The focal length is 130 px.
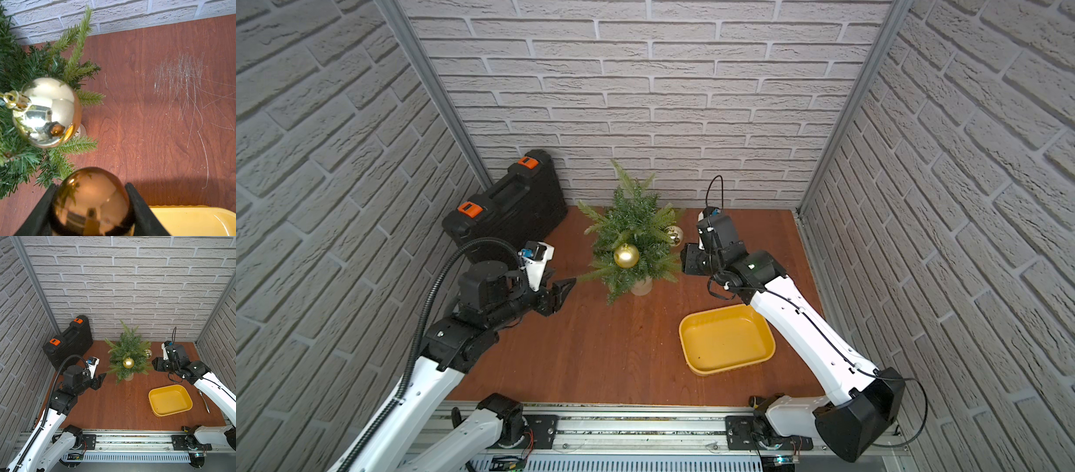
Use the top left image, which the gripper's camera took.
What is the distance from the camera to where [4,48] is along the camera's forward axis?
11.3cm

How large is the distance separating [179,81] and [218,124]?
0.423 ft

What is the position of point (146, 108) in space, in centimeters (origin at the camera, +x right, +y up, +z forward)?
(7.2, 2.5, 37.8)

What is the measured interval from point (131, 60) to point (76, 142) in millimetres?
340

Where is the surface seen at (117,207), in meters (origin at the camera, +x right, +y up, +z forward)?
(-0.001, -0.041, 0.066)

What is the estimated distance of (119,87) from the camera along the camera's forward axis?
40.3 cm

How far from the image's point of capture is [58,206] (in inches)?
2.45

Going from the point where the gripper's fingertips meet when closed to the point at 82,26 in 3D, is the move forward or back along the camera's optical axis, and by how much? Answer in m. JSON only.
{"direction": "forward", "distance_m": 0.027}

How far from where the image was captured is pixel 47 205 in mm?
61

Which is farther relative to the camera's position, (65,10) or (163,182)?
(65,10)

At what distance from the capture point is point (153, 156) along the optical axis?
1.130ft

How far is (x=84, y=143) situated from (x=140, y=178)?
0.225 meters

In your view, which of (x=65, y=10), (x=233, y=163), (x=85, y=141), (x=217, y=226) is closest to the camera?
(x=85, y=141)

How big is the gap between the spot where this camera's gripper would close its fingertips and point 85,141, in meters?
0.072

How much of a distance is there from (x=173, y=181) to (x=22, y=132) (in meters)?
0.329

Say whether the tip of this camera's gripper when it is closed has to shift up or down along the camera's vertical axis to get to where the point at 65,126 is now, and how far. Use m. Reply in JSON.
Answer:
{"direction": "up", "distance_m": 0.043}

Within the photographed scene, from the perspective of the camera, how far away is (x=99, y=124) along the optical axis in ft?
1.239

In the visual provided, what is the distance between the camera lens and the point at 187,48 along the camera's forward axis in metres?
0.412

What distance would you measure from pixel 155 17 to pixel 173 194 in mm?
467

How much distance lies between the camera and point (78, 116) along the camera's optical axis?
0.352 feet

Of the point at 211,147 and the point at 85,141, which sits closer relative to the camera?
the point at 85,141

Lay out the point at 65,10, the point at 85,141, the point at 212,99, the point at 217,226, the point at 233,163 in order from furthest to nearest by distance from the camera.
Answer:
the point at 65,10 → the point at 212,99 → the point at 233,163 → the point at 217,226 → the point at 85,141

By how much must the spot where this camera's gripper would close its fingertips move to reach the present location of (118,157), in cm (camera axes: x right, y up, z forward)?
(1.6, -4.5, 25.5)

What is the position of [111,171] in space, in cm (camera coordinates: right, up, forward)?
(-1.9, -12.6, 34.2)

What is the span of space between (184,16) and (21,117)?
1.746 feet

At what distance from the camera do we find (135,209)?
0.227 feet

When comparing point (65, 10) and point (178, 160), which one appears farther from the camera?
point (65, 10)
